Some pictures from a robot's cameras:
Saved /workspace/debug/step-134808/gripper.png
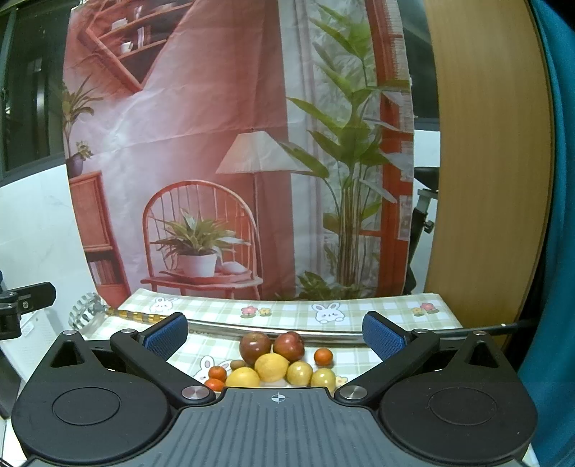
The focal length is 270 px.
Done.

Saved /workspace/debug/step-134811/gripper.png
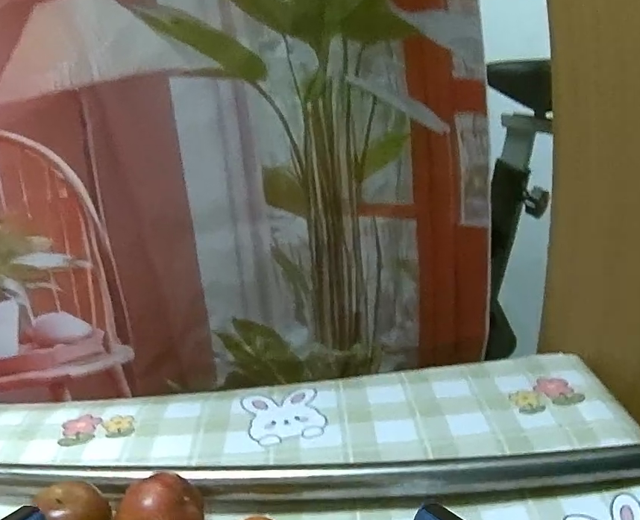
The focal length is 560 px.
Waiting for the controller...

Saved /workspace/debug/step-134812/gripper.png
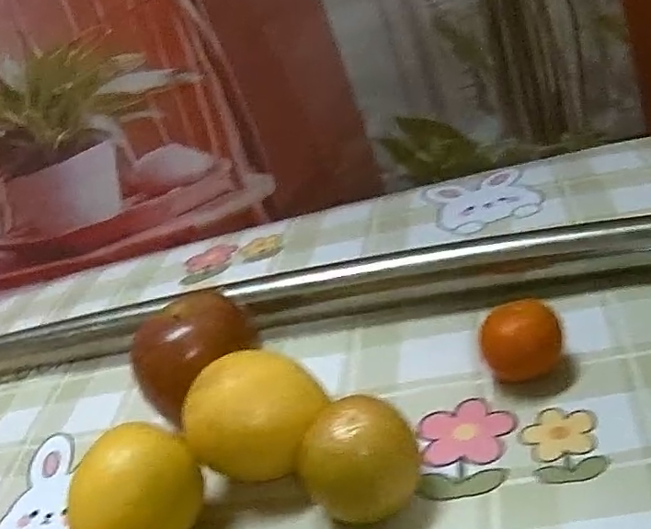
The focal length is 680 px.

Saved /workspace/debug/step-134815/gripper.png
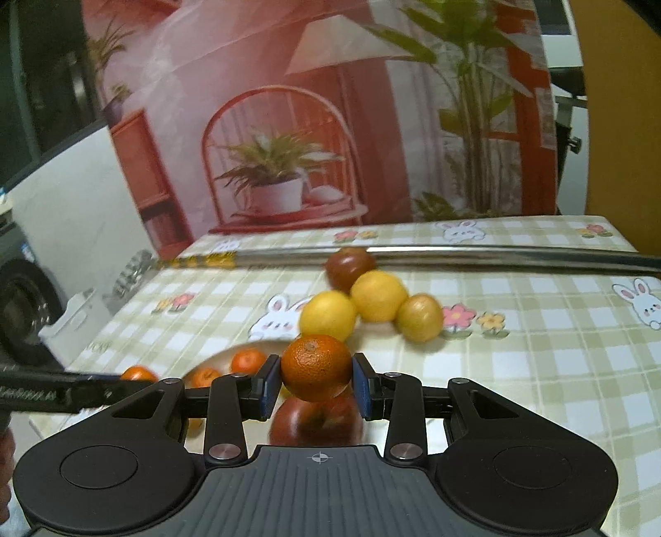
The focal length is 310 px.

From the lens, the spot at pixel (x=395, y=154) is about 25 inches away.
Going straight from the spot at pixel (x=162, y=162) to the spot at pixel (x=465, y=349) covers 35 inches.
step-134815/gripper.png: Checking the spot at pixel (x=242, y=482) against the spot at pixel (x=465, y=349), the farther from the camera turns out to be the spot at pixel (x=465, y=349).
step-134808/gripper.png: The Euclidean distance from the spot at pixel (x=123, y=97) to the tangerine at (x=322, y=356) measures 37 inches.
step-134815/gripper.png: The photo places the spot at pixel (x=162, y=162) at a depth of 30 inches.
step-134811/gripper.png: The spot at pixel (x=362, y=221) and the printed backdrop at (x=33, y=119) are 17 inches apart.
